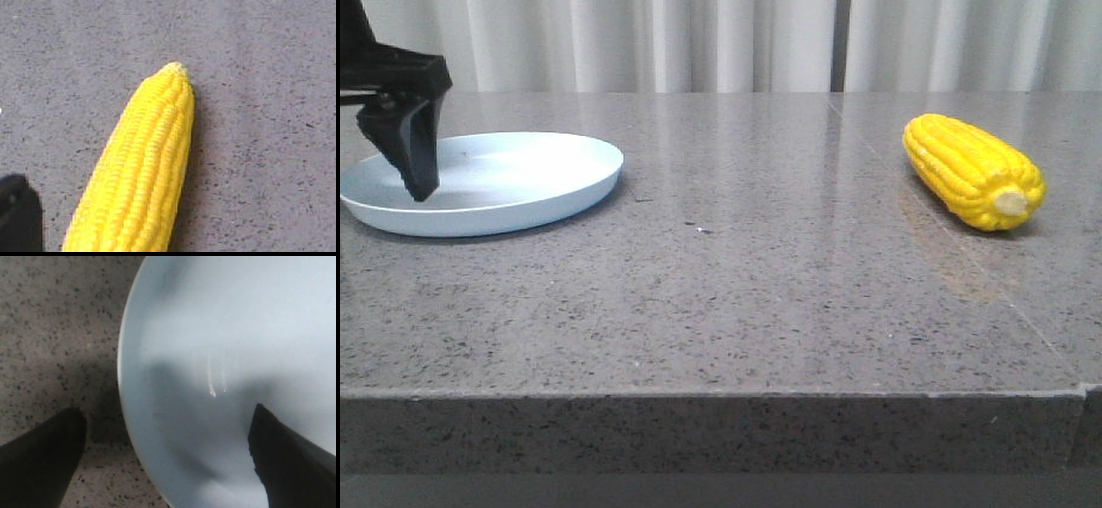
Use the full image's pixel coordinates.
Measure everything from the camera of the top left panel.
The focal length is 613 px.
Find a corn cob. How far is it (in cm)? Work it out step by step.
Position in the image: (134, 185)
Edge pixels: (93, 169), (180, 198)
Size in pixels = √((180 - 93)² + (198 - 169)²) = 92 px
Real size ≈ 5.0 cm
Depth = focal length · real size / size in pixels = 613 · 5.0 / 92 = 33.3 cm
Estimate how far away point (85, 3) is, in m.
0.60
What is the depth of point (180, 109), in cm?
38.4
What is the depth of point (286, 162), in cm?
38.6
